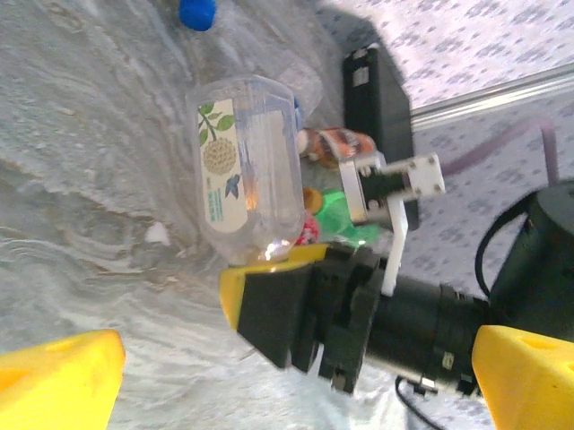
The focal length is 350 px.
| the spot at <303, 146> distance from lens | 0.419 m. |
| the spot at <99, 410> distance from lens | 0.083 m. |
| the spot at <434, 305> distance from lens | 0.189 m. |
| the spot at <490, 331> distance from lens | 0.085 m. |
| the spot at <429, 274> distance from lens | 0.795 m. |
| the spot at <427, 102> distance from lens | 0.845 m. |
